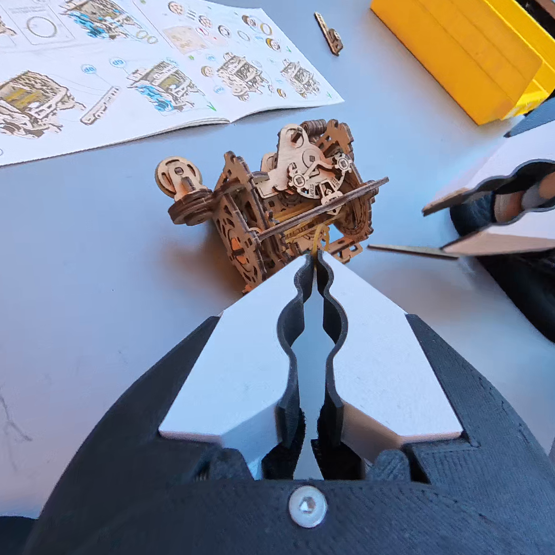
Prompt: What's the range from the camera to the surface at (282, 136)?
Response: 16.5cm

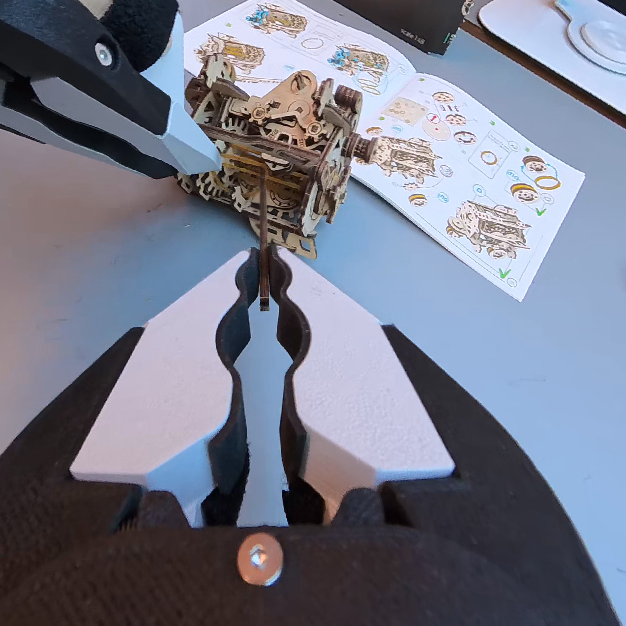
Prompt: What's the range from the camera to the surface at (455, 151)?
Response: 29.0cm

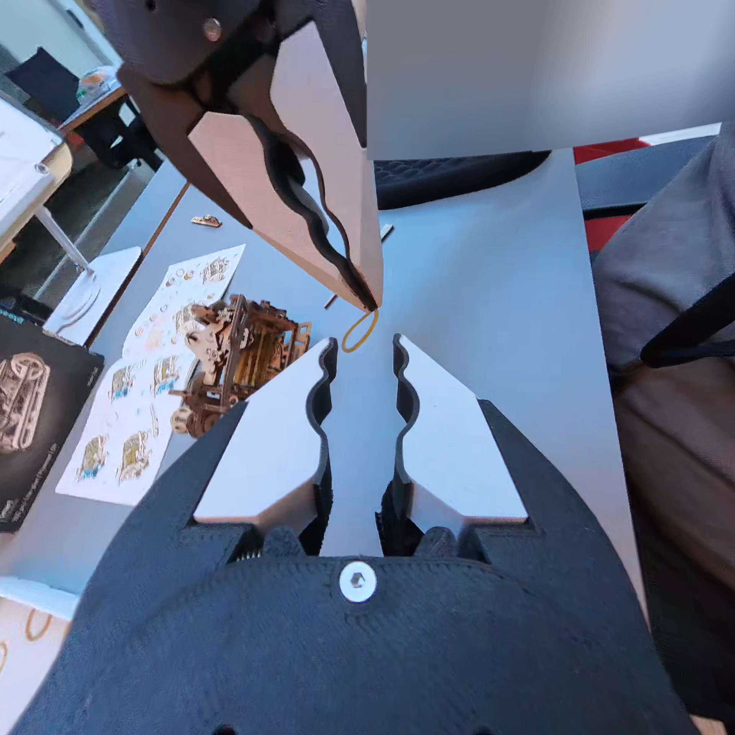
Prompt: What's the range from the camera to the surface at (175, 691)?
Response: 4.0cm

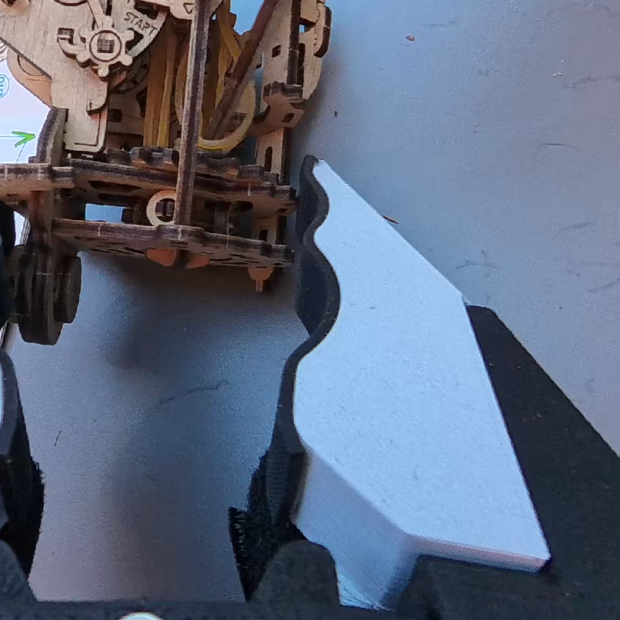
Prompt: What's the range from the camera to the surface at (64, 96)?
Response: 11.1cm

